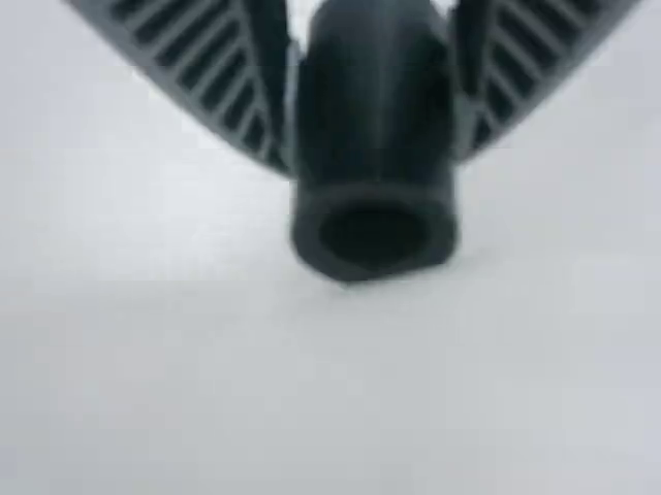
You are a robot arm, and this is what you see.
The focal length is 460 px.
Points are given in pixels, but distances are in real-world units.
How far is the point at (244, 109) from the point at (391, 152)? Round it.
-> 0.03 m
How far is the point at (402, 57) from the point at (337, 135)?
A: 0.02 m
B: 0.03 m
-> A: 0.02 m
How far is the point at (379, 119) from the point at (412, 75)? Round it.
-> 0.01 m
depth of the point at (385, 97)
A: 0.08 m
B: 0.04 m
-> A: 0.08 m
From where this photo was taken, how far away is the point at (244, 109)?
A: 0.08 m
B: 0.04 m
-> A: 0.08 m
Give the depth of the point at (379, 119) relative to the camera.
A: 0.05 m
B: 0.08 m
C: 0.12 m
-> B: 0.08 m
quick q: the point at (412, 75) under 0.03 m from the cam?
A: Yes
B: No
-> B: No
Estimate how far from the lens the point at (402, 57) is.
A: 0.08 m
B: 0.16 m
C: 0.62 m
D: 0.31 m
-> A: 0.08 m
